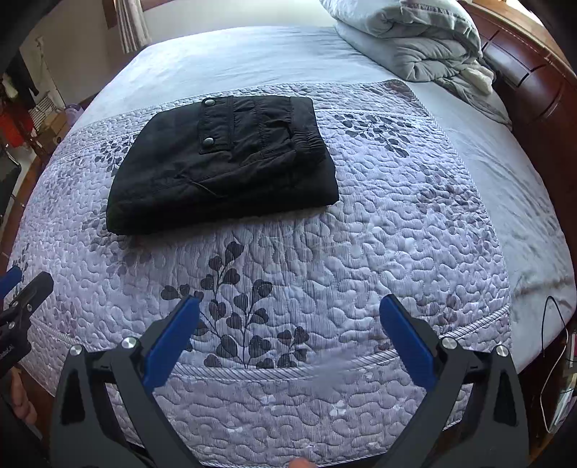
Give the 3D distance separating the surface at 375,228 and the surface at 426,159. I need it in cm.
24.3 centimeters
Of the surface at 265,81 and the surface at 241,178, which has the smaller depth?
The surface at 241,178
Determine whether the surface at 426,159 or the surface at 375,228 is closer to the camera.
The surface at 375,228
